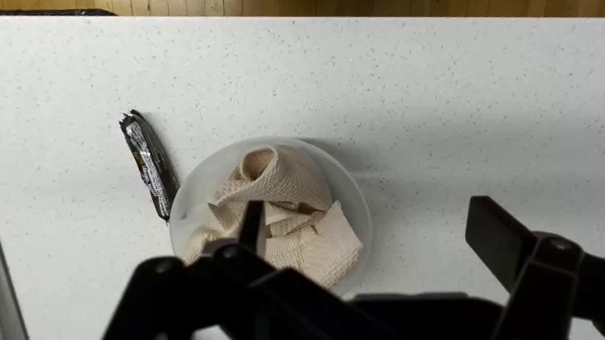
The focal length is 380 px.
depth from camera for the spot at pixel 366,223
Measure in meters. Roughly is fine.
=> The estimated depth of the spot at pixel 366,223 from the camera is 0.38 meters.
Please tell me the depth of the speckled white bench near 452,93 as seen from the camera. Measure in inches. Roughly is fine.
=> The speckled white bench near 452,93 has a depth from the camera of 16 inches.
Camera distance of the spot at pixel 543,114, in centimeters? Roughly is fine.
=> From the viewpoint of this photo, the spot at pixel 543,114 is 41 centimeters away.
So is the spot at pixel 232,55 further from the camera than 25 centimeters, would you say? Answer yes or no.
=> Yes.
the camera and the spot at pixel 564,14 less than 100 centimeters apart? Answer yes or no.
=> No.
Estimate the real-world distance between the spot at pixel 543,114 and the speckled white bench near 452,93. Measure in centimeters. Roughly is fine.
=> The straight-line distance between the spot at pixel 543,114 and the speckled white bench near 452,93 is 10 centimeters.
